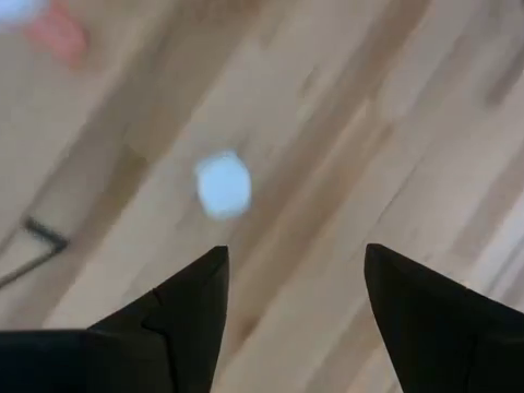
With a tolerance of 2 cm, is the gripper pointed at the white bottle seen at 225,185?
No.
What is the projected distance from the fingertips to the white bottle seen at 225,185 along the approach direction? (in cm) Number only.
15.6
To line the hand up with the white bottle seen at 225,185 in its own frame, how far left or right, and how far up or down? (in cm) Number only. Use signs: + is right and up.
(-4.0, -2.4)
